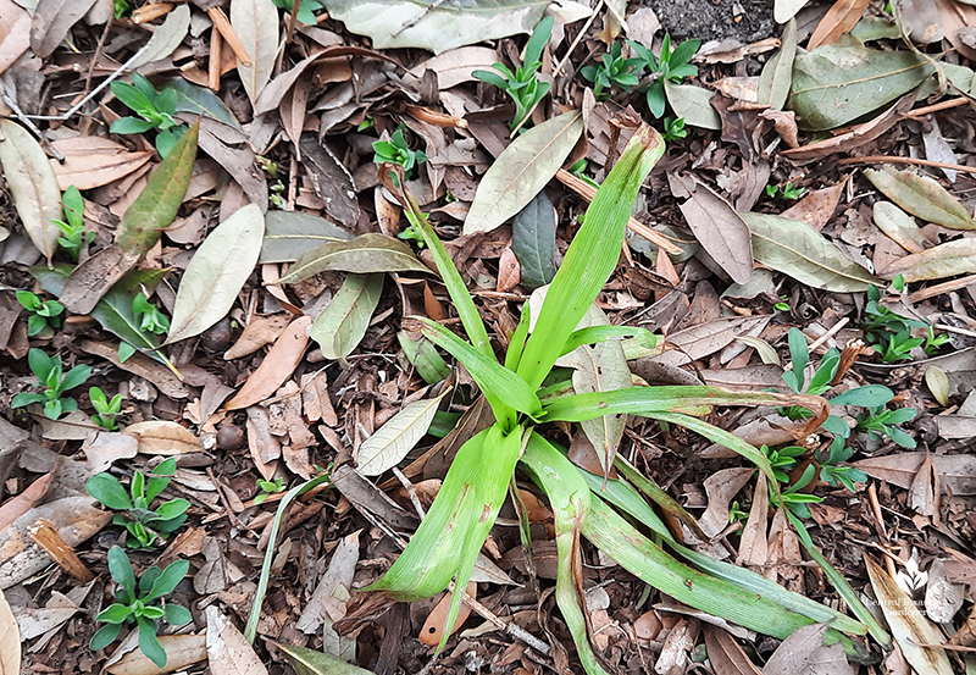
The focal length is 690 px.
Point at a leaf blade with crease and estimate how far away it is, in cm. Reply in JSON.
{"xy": [356, 258], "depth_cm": 36.4}
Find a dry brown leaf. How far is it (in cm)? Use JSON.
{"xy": [908, 624], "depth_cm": 36.1}
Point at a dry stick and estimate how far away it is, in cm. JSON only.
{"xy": [631, 222], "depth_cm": 39.3}
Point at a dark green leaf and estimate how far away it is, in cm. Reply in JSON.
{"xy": [536, 241], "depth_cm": 38.6}
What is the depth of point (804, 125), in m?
0.422
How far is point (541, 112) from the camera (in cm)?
40.8
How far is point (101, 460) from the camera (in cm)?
35.2
